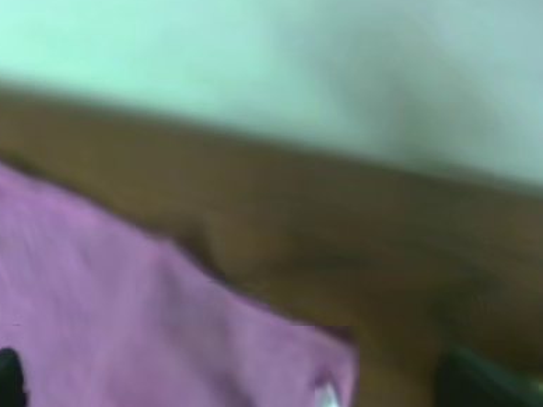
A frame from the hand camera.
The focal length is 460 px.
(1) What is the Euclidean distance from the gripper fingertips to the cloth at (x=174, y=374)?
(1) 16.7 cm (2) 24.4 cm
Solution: 1
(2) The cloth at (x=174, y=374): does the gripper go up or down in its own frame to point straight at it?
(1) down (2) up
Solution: 1
